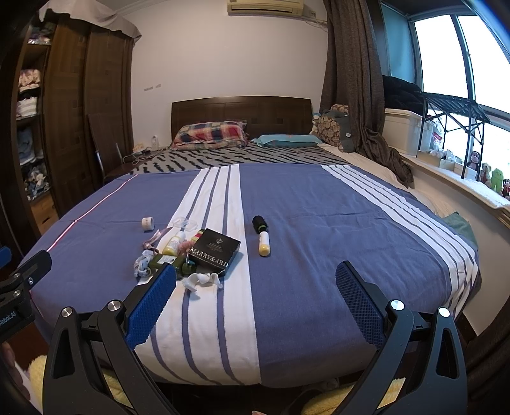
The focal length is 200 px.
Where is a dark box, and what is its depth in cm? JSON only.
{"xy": [215, 250], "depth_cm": 32.5}
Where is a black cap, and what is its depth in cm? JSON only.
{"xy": [259, 223], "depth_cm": 42.8}
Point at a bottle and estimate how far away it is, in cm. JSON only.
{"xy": [172, 247], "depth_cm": 34.6}
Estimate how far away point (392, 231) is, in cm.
41.7
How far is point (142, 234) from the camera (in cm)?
43.3
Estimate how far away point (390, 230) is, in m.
0.42
